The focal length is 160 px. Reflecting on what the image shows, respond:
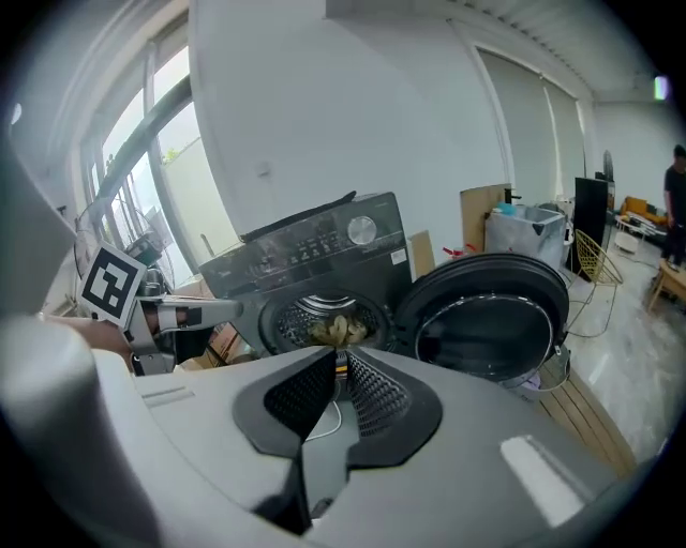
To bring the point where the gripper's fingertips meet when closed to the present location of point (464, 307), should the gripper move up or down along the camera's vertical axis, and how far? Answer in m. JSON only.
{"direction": "down", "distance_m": 0.027}

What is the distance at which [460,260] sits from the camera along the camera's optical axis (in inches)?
11.20

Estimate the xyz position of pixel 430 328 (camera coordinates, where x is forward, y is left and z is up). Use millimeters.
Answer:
(359, -210, -141)

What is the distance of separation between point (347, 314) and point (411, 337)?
408mm

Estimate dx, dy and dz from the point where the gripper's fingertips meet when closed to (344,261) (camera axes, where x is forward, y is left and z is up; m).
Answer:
(0.278, -0.007, 0.075)

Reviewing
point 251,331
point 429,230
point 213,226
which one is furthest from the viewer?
point 213,226

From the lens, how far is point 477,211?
1.039 m

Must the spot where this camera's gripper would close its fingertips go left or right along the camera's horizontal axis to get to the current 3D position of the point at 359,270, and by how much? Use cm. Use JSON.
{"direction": "right", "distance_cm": 4.4}

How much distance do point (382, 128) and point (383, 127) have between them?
0.011 meters

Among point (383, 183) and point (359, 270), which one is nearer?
point (359, 270)

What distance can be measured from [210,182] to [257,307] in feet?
4.948

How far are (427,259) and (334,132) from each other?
108.7 centimetres

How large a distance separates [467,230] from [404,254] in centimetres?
114.6

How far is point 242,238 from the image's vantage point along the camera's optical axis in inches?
13.70

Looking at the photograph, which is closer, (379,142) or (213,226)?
(379,142)

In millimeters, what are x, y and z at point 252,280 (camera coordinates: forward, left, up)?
(389, 240, -27)

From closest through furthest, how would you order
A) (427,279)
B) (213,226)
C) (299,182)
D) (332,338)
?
1. (427,279)
2. (332,338)
3. (299,182)
4. (213,226)

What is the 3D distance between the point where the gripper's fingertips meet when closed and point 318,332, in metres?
0.758

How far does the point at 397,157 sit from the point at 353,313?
1.000m

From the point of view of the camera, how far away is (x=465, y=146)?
2.803 ft

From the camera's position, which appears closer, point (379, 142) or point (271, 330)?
point (271, 330)

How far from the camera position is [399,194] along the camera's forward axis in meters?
1.006

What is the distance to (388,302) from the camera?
1.483ft

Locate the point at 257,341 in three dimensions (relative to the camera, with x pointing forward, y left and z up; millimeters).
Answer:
(494, 299, -246)

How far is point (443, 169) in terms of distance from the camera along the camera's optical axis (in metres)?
0.935

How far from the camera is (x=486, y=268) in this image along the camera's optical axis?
0.820ft

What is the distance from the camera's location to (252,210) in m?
1.000
